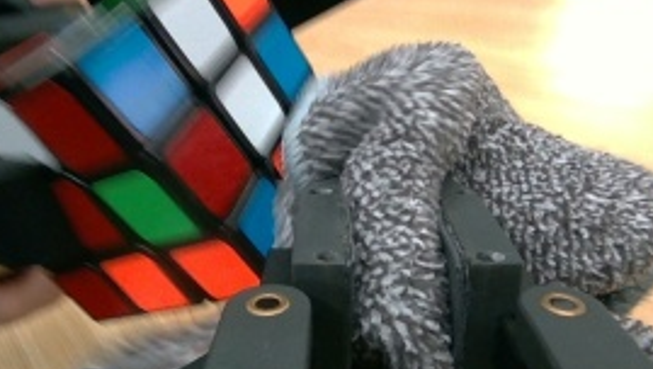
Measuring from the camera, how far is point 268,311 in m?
0.07

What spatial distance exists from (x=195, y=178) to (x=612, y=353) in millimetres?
96

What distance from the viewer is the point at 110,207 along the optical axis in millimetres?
128

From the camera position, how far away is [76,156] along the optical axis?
120 mm

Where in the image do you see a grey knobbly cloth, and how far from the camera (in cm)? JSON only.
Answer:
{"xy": [559, 207], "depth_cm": 9.7}

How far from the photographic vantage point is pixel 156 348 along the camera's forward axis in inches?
10.54

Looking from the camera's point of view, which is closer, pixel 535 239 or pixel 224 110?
pixel 535 239

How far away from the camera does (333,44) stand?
1.767ft

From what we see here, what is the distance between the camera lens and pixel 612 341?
0.06m

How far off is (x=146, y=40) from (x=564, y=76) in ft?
1.12

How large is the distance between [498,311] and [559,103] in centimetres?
32.0

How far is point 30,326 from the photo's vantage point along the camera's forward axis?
12.13 inches

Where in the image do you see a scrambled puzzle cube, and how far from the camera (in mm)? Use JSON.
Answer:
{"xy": [144, 129], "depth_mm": 118}

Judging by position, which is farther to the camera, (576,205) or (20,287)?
(20,287)

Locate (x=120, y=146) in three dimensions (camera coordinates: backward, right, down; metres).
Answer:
(-0.118, -0.045, -0.008)

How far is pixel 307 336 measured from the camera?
6.4cm

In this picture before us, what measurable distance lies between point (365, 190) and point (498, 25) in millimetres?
443

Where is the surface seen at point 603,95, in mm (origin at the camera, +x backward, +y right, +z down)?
(-350, 187, -60)

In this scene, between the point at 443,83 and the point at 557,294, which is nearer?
the point at 557,294
